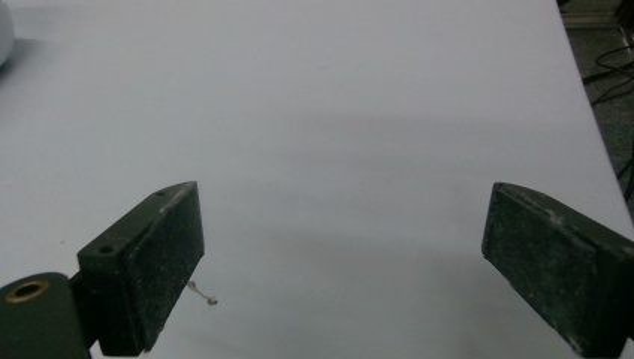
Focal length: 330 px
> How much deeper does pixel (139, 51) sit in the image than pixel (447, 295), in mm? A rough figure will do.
With pixel (447, 295) set to zero depth, pixel (139, 51) sits at 101 millimeters.
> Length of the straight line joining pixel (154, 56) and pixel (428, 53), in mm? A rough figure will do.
The distance from pixel (154, 56) to pixel (428, 53) is 169 millimeters.
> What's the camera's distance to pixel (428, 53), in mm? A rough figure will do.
The estimated depth of pixel (428, 53) from the camera is 172 millimeters.
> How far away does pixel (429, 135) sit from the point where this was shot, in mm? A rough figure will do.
Along the camera's viewing axis, pixel (429, 135) is 147 millimeters out.
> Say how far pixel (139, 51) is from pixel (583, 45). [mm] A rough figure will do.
The vector from pixel (139, 51) to pixel (583, 45) has a length of 1353 millimeters.
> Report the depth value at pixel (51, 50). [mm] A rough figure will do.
The distance between the lens and pixel (51, 50) is 236 millimeters.
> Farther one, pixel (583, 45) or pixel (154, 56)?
Given pixel (583, 45) and pixel (154, 56), the farther one from the lens is pixel (583, 45).
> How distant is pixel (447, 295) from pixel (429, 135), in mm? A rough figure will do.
Pixel (429, 135) and pixel (447, 295) sit about 70 millimeters from each other.
